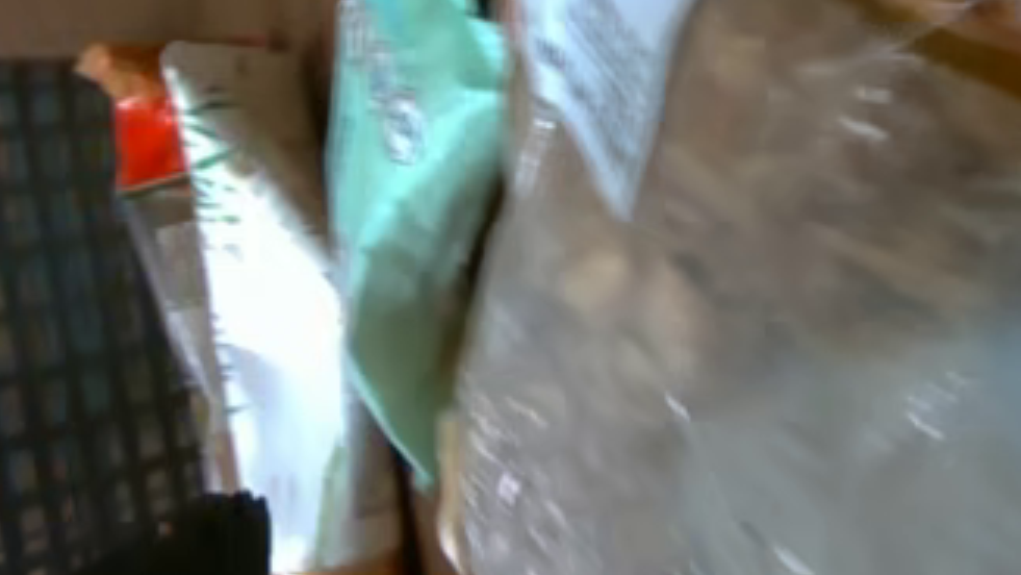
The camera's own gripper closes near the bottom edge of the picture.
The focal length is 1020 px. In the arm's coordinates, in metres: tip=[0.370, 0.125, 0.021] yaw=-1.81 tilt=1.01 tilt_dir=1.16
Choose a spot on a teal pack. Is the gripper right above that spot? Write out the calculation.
Teal pack: at (419, 70)
Spot straight below the gripper: (939, 441)
Gap right in the image ≈ -0.118 m
Gap up in the image ≈ 0.026 m
Image right, in the arm's axes = (cos(yaw), sin(yaw)) = (cos(-1.81), sin(-1.81)) = (-0.237, -0.972)
Image up, in the arm's axes = (-sin(yaw), cos(yaw)) = (0.972, -0.237)
Move = gap right × image right + gap up × image up = -0.118 × (-0.237, -0.972) + 0.026 × (0.972, -0.237) = (0.053, 0.109) m
Target = tip + move = (0.370, 0.125) + (0.053, 0.109) = (0.423, 0.234) m
Distance to move = √(0.053² + 0.109²) = 0.121 m
Lined up (within 0.02 m)? 0.121 ≥ 0.02, so no
